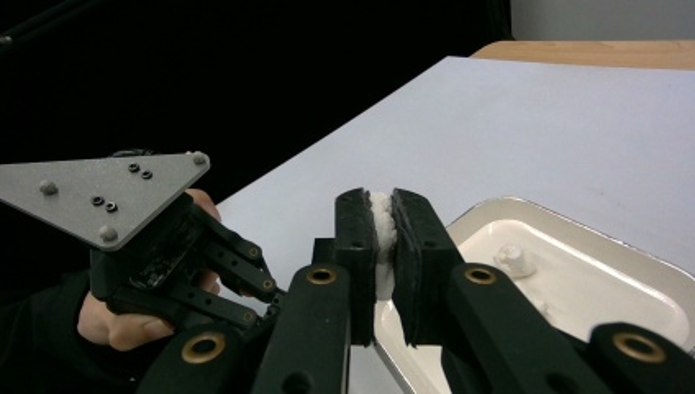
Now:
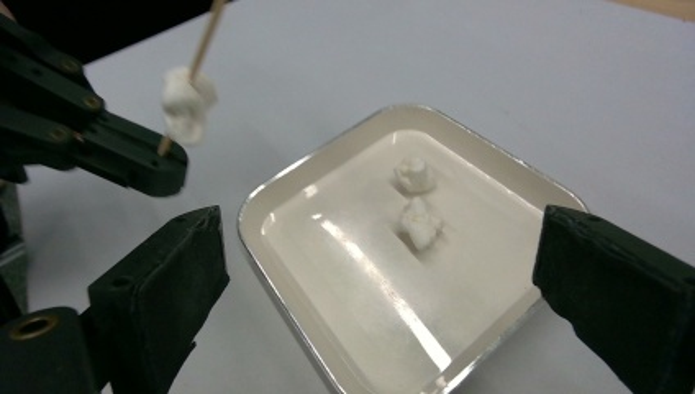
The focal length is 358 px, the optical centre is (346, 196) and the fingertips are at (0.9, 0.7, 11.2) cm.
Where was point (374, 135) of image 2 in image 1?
[471, 228]
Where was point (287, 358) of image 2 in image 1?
out of view
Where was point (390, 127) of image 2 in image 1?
[486, 219]
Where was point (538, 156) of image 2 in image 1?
[642, 234]
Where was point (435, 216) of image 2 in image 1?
[539, 299]
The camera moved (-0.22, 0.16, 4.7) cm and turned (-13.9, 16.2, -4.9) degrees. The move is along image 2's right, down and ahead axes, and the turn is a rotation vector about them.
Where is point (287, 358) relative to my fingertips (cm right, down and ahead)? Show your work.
Same point in image 1: out of view, so can't triangulate
Depth by eye ≈ 17.3 cm
Right of the camera = (x - centre x) × depth / focal length = (287 - 346) × 17.3 / 358 = -2.9 cm
Down from the camera = (y - centre y) × depth / focal length = (358 - 196) × 17.3 / 358 = 7.8 cm
From the fingertips = (right, down, depth) - fingertips = (-2.9, 7.8, 17.3) - (0.9, 0.7, 11.2) = (-3.8, 7.1, 6.1) cm
Between the fingers? no
